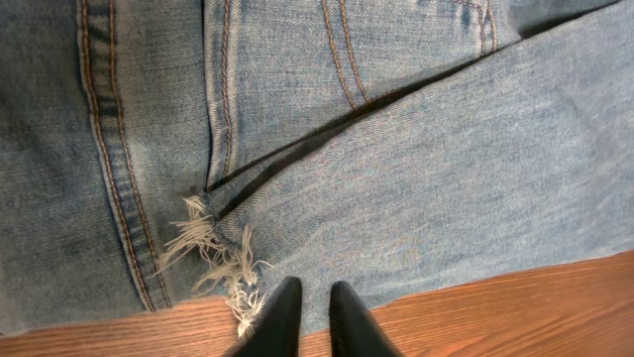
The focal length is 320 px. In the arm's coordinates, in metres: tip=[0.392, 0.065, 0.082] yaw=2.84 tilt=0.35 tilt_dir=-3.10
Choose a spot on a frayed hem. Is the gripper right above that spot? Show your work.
Frayed hem: at (214, 252)
Where the gripper would land: (264, 191)
Offset right in the image ≈ -0.028 m
Offset up in the image ≈ -0.033 m
Image right, in the arm's axes = (cos(yaw), sin(yaw)) = (cos(2.84), sin(2.84)) = (-0.955, 0.297)
Image up, in the arm's axes = (-sin(yaw), cos(yaw)) = (-0.297, -0.955)
Move = offset right × image right + offset up × image up = -0.028 × (-0.955, 0.297) + (-0.033) × (-0.297, -0.955) = (0.037, 0.023) m
Target = tip + move = (0.392, 0.065) + (0.037, 0.023) = (0.429, 0.088) m
Distance to move = √(0.037² + 0.023²) = 0.044 m
Lined up (within 0.02 m)? 0.044 ≥ 0.02, so no
